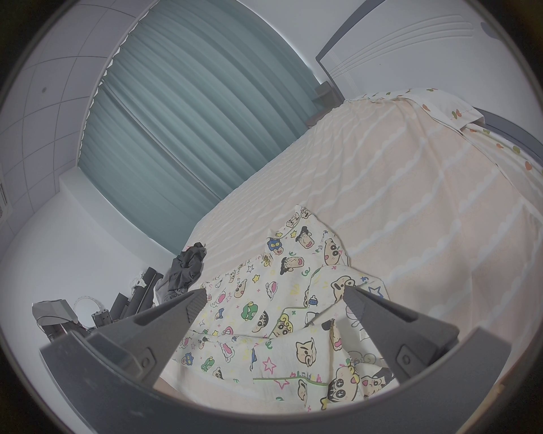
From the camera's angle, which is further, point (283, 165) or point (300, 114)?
point (300, 114)

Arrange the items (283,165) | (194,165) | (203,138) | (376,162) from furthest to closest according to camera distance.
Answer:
(194,165) > (203,138) > (283,165) > (376,162)

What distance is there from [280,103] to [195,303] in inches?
64.82

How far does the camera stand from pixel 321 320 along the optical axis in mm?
198

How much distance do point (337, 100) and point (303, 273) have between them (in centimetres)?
135.1

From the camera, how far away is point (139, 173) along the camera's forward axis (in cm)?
152.3

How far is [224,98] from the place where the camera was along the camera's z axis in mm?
1165

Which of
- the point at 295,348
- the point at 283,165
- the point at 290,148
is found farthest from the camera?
the point at 290,148

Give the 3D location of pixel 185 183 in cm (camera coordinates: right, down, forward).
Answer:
(-107.7, -42.3, 167.3)

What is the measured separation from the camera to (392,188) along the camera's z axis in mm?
233

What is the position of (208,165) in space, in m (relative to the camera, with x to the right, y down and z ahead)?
(-0.730, -0.602, 1.572)

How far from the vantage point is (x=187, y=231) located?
2.137 meters

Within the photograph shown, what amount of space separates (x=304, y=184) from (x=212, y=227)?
2.582 feet

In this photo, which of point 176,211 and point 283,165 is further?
point 176,211

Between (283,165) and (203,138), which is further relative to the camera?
(203,138)

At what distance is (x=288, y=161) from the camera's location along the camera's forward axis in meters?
0.856

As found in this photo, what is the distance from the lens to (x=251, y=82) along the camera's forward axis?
108.8 centimetres

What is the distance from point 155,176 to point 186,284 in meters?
1.691

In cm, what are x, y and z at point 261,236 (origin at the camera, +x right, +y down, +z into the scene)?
(-3.2, 6.6, 50.0)

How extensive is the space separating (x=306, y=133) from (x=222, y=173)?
106.1cm

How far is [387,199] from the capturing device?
23.6 cm

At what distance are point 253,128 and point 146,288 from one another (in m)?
2.677

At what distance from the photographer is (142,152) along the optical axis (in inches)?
54.27
